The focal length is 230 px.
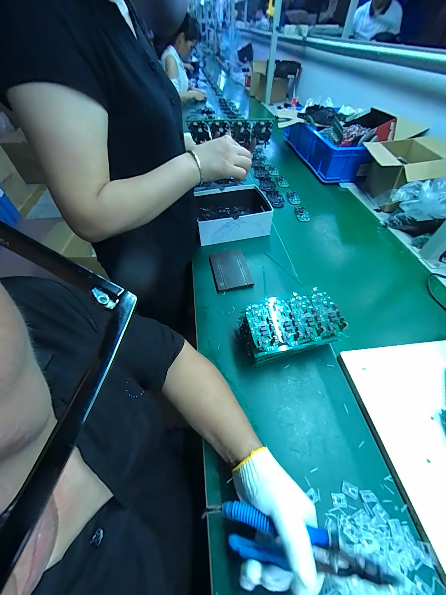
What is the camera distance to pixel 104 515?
0.23 meters

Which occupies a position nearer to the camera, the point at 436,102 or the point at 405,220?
the point at 405,220

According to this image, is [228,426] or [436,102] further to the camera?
[436,102]

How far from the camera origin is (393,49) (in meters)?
1.10

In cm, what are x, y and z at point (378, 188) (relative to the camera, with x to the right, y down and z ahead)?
(60.1, -42.2, 88.1)

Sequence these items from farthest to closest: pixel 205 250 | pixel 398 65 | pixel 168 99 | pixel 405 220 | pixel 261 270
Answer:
pixel 398 65 > pixel 405 220 > pixel 205 250 > pixel 261 270 > pixel 168 99

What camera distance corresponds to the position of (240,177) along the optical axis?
16.02 inches

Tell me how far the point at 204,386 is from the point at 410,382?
0.40 meters

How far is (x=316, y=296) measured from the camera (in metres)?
0.48

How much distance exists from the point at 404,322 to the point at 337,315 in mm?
475

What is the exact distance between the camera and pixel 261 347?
425mm

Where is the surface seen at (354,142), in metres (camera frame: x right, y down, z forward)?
(0.522, -0.615, 0.907)

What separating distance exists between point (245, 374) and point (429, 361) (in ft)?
1.24

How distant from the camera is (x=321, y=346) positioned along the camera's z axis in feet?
1.67

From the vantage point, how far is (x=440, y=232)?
0.67 meters

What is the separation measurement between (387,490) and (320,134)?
1.22 metres

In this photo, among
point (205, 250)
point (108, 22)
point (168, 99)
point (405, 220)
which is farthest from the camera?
point (405, 220)

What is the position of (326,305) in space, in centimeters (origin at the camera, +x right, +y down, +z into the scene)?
(21.4, 1.6, 47.4)

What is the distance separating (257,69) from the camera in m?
1.67

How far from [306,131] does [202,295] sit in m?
1.01

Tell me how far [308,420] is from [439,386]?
263 millimetres

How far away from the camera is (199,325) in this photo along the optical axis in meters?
0.55

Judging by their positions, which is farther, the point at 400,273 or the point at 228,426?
the point at 400,273
